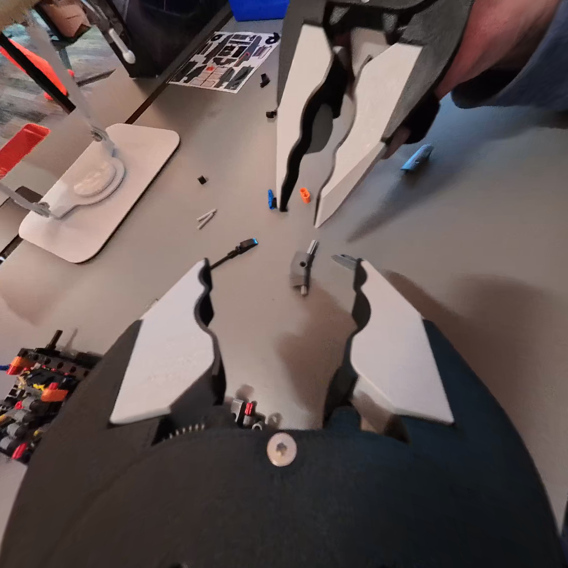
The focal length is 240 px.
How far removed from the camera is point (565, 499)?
133 millimetres

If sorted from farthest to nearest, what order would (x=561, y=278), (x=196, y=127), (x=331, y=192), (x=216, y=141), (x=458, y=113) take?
(x=196, y=127) → (x=216, y=141) → (x=458, y=113) → (x=561, y=278) → (x=331, y=192)

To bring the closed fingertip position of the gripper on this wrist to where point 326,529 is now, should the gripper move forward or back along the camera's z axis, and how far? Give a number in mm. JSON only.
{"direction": "back", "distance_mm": 112}

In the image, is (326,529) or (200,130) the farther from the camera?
(200,130)

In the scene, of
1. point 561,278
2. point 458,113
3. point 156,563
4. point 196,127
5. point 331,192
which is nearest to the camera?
point 156,563

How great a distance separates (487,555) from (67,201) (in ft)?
1.529

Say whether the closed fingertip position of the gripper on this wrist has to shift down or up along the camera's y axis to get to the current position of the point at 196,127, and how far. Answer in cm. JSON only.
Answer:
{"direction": "up", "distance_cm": 21.1}

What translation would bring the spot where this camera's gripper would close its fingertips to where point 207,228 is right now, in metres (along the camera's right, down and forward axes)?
(-0.085, -0.047, 0.115)

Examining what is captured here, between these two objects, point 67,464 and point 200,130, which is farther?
point 200,130

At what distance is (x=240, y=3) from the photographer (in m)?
0.414

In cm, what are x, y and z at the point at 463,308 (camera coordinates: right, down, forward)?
(13.6, 1.8, 18.1)

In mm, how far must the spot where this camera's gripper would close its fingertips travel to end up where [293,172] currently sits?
67

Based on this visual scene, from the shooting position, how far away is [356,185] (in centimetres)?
15.2

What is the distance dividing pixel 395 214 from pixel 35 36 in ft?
1.322

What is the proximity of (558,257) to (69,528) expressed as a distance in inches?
11.36

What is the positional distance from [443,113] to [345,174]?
0.209 metres

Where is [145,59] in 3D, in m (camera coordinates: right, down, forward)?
(-0.235, -0.382, 0.405)

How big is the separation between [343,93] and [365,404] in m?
0.201

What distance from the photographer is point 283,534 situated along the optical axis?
3.9 cm

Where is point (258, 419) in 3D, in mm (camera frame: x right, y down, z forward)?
(-20, 103, 181)

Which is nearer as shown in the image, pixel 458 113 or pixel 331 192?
pixel 331 192

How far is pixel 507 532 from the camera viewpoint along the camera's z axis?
0.137 ft

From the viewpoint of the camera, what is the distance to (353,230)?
0.743 ft

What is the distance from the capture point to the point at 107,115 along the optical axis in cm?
41.2

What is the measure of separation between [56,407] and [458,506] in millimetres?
252

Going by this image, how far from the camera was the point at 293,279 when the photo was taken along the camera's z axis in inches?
8.50

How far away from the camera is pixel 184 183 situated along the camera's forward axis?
0.304 metres
